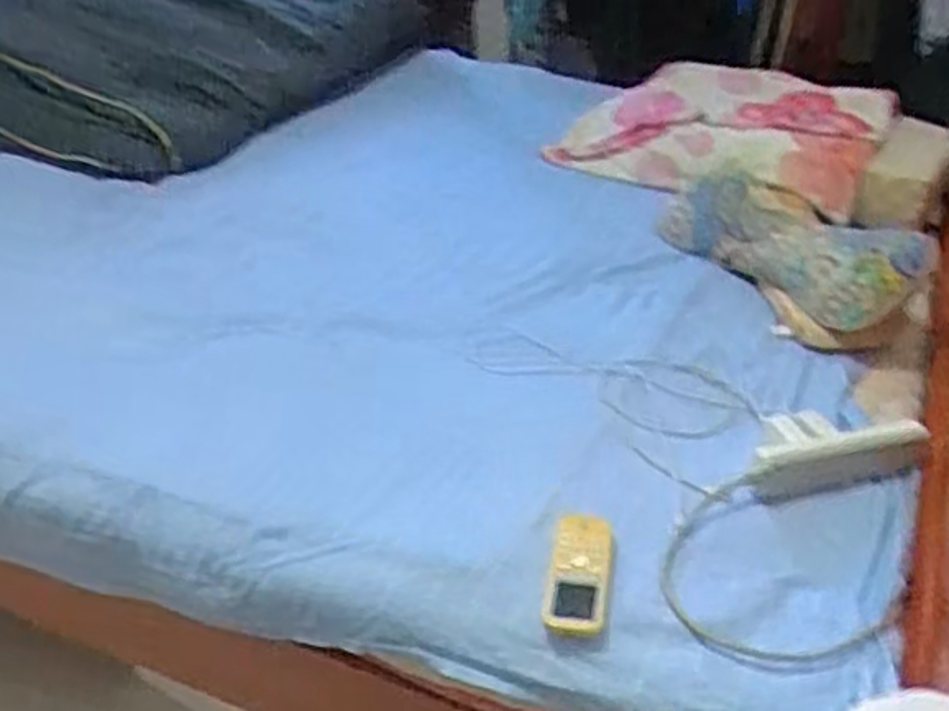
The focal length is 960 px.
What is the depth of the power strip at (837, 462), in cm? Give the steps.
Opposite edges: (746, 471), (928, 437)
True size ≈ 20.3 cm
Size in the image = sqrt((928 - 746)^2 + (471 - 437)^2) = 185 px
Distance = focal length * true size / size in the image = 960 * 20.3 / 185 = 105.3 cm
